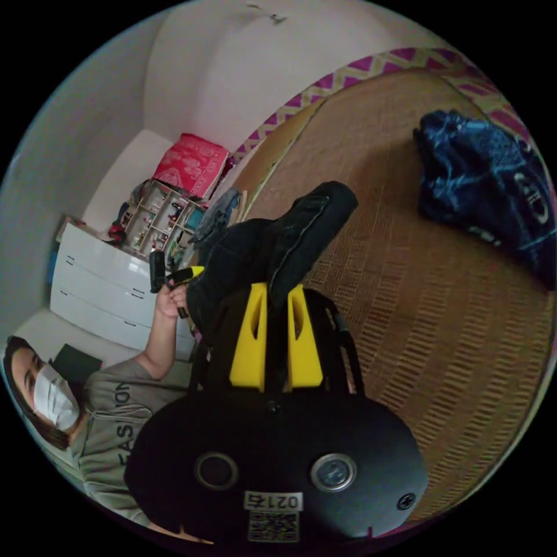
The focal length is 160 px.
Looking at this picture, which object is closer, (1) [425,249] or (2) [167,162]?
(1) [425,249]

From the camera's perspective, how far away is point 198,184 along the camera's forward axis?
6.696 ft

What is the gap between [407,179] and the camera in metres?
0.225

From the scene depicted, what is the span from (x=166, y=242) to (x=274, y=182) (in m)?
2.473

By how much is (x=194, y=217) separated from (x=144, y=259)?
1.060m

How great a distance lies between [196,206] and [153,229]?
0.828 metres

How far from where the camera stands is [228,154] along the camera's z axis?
207.1 centimetres

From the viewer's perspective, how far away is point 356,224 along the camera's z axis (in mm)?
287

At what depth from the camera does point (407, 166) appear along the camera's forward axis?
22.9cm

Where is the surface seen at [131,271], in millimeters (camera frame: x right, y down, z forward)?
(-2066, -195, 1736)

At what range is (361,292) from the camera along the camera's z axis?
243mm

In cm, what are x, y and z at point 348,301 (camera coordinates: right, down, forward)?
(10.8, 2.6, 25.4)

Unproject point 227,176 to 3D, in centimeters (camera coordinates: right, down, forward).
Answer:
(-84.5, -170.3, 219.6)

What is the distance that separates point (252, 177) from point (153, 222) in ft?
7.146

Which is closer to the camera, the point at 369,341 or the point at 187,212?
the point at 369,341

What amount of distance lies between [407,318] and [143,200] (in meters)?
3.237

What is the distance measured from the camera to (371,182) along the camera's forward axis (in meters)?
0.288

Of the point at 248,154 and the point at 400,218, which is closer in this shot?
the point at 400,218

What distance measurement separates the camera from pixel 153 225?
6.968 ft

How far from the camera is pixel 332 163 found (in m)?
0.415

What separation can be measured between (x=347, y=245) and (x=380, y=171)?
203 millimetres
